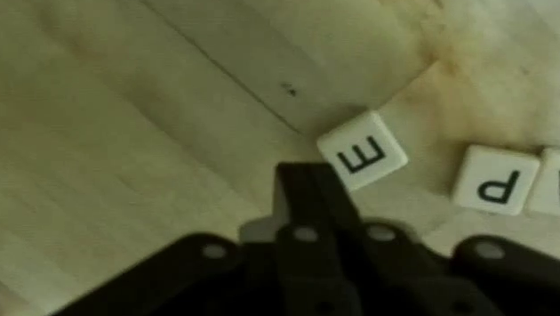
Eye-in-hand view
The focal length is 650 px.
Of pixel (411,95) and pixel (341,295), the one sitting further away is pixel (411,95).
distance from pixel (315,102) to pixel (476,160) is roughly 5cm
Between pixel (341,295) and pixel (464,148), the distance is 10cm.
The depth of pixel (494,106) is 18cm.
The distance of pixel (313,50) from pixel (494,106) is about 5cm.
